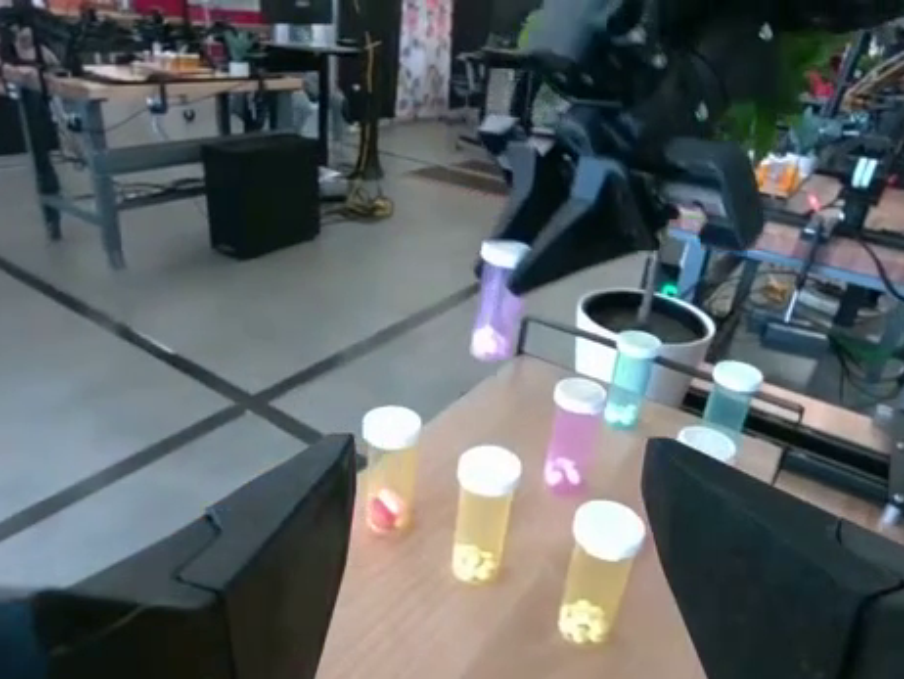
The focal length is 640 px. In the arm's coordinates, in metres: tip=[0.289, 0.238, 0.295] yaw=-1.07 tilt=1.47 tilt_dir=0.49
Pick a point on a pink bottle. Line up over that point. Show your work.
Pink bottle: at (492, 319)
Spot straight below the gripper: below the picture
Offset right in the picture ≈ 0.015 m
Offset up in the picture ≈ 0.227 m
Picture right, in the arm's axes = (cos(yaw), sin(yaw)) = (cos(-1.07), sin(-1.07)) = (0.480, -0.877)
Picture up, in the arm's axes = (-sin(yaw), cos(yaw)) = (0.877, 0.480)
Move = offset right × picture right + offset up × picture up = 0.015 × (0.480, -0.877) + 0.227 × (0.877, 0.480) = (0.206, 0.096) m
Goal = tip + move = (0.289, 0.238) + (0.206, 0.096) = (0.495, 0.334) m
Length of the move = √(0.206² + 0.096²) = 0.227 m
Lined up to begin with (within 0.02 m)? 0.227 ≥ 0.02, so no
